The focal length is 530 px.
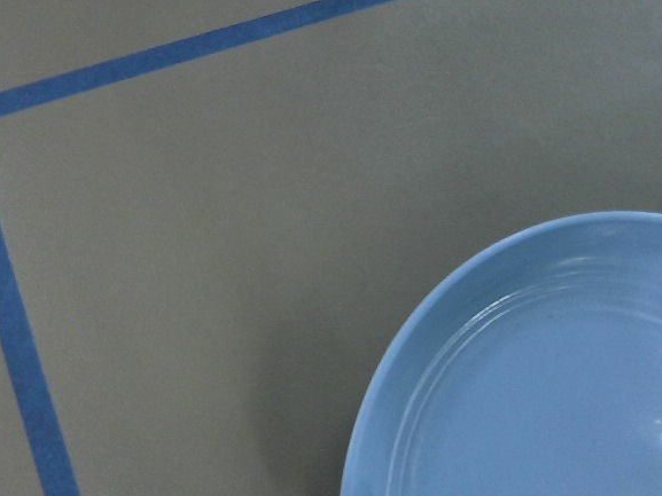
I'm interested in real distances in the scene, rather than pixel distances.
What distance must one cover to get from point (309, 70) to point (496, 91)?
77 mm

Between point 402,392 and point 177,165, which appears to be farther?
point 177,165

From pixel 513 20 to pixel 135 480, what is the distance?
230mm

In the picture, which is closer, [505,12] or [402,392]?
[402,392]

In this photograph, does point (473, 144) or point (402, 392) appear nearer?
point (402, 392)

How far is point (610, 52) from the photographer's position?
0.232m

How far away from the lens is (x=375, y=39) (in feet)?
0.723

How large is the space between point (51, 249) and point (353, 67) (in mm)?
133

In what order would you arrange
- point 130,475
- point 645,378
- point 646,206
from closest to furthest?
point 130,475 → point 645,378 → point 646,206

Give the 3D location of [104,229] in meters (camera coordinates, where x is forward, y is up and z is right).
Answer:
(0.188, 0.006, -0.080)

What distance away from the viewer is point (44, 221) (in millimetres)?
186

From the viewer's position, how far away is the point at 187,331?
181 mm

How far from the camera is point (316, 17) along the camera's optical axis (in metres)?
0.220

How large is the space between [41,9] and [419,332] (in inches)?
7.45

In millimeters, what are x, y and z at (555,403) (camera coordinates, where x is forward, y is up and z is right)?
(186, -54, 78)

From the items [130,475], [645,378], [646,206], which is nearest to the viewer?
[130,475]

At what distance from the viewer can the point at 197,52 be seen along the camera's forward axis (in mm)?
210

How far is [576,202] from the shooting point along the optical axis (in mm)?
211

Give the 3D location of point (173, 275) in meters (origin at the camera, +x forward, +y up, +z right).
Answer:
(0.186, -0.010, -0.055)

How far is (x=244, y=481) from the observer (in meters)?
0.171

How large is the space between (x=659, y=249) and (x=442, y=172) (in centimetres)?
7.9

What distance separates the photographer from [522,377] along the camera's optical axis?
0.611 ft
